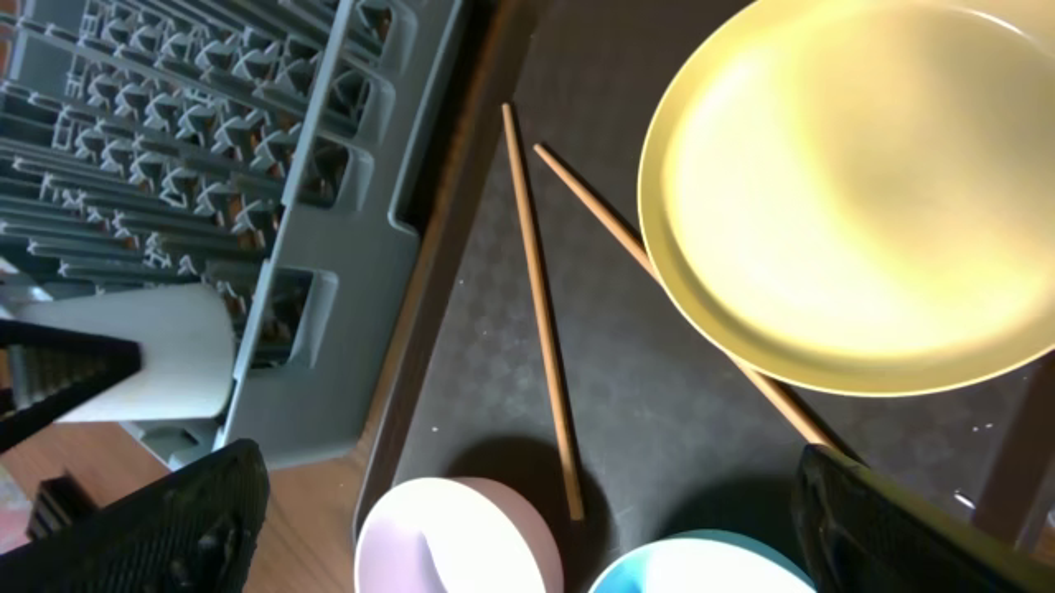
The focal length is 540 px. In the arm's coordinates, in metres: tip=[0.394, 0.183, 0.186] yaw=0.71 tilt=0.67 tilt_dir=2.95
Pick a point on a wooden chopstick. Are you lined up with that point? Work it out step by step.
Wooden chopstick: at (539, 294)
Going straight down, the gripper lands at: (695, 393)
Gap right in the image ≈ -0.083 m
Gap up in the image ≈ 0.052 m
Image right, in the arm's axes = (cos(yaw), sin(yaw)) = (cos(0.71), sin(0.71)) = (0.758, 0.652)
Image up, in the arm's axes = (-sin(yaw), cos(yaw)) = (-0.652, 0.758)
Move = gap right × image right + gap up × image up = -0.083 × (0.758, 0.652) + 0.052 × (-0.652, 0.758) = (-0.097, -0.015) m
Target = tip + move = (0.394, 0.183) + (-0.097, -0.015) = (0.297, 0.168) m
Length of the move = √((-0.097)² + (-0.015)²) = 0.098 m
Lined up (within 0.02 m)? 0.098 ≥ 0.02, so no
